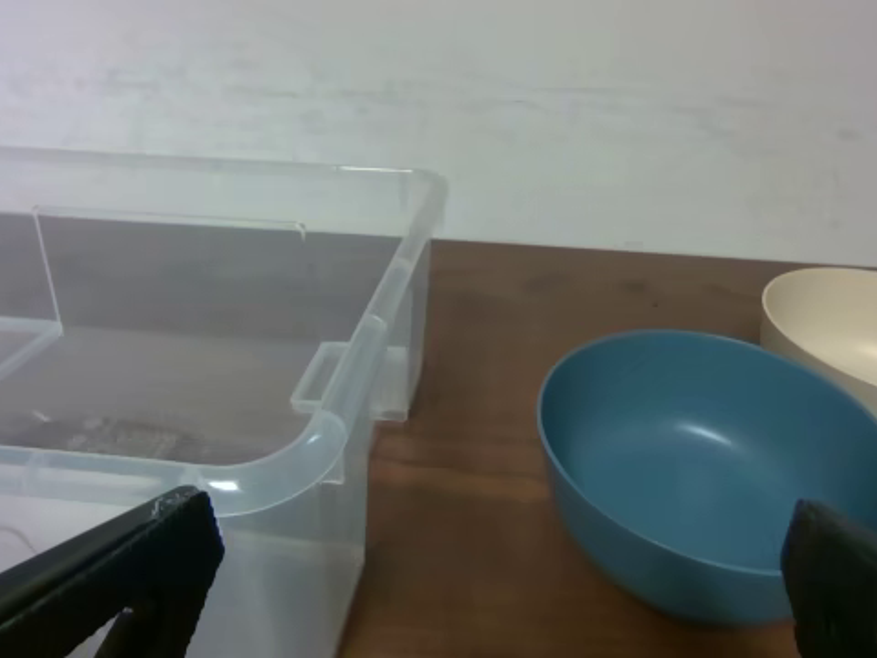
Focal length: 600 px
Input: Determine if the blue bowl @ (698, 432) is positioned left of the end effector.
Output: no
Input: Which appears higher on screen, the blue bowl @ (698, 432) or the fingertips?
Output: In the image, the blue bowl @ (698, 432) appears higher than the fingertips.
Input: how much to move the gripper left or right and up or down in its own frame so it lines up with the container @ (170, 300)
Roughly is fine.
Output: Move the gripper 24 centimeters left and 9 centimeters down.
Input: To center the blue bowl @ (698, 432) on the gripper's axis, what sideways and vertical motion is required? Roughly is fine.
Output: Shift 12 centimeters right and 13 centimeters down.
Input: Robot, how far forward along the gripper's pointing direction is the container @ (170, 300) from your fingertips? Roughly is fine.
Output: Estimated 32 centimeters.
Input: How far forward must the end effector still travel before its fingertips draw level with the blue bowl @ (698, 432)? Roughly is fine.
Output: 23 centimeters in the pointing direction.
